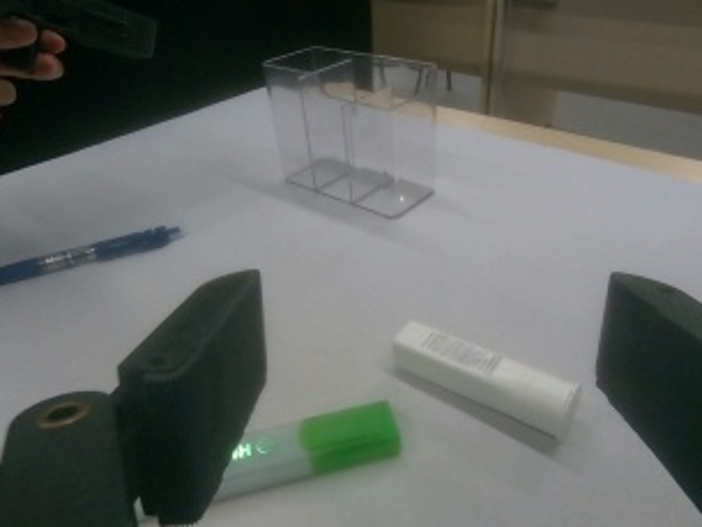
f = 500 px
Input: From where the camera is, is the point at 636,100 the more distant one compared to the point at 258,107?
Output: yes
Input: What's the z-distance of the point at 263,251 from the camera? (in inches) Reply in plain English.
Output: The distance between the lens and the point at 263,251 is 14.2 inches.
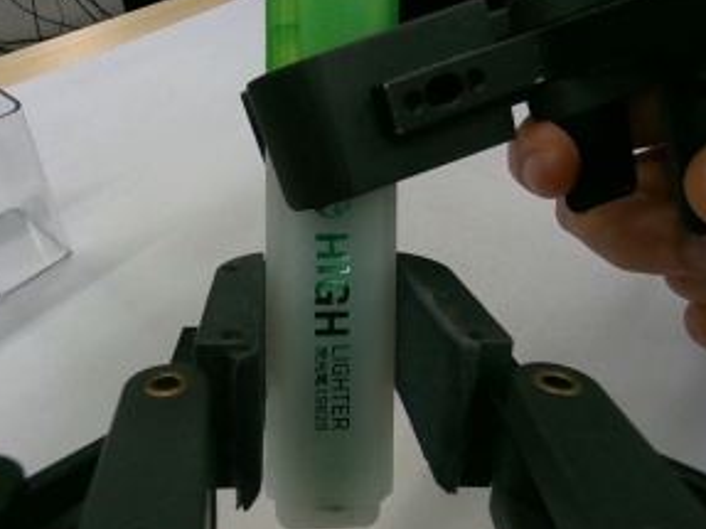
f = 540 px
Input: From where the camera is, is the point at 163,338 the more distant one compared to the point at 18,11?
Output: no
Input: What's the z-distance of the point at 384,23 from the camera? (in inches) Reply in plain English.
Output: The distance between the lens and the point at 384,23 is 3.6 inches.
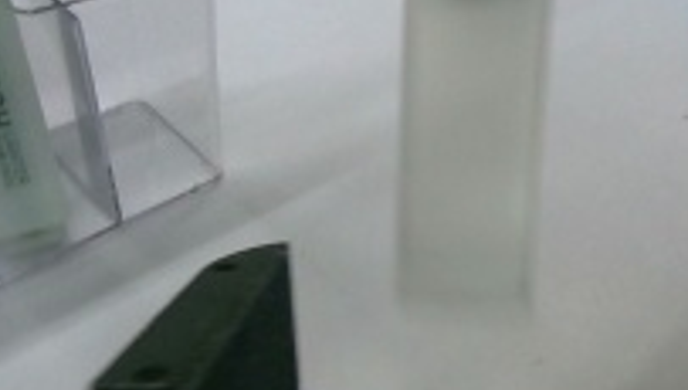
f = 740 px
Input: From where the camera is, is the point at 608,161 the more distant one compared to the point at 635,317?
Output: yes
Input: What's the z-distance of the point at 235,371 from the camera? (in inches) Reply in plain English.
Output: The distance between the lens and the point at 235,371 is 3.2 inches.
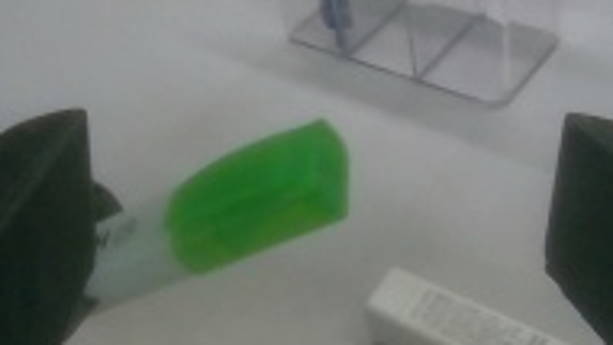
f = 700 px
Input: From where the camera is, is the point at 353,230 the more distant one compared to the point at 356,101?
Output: no
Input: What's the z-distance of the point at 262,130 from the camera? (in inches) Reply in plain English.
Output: The distance between the lens and the point at 262,130 is 12.8 inches.
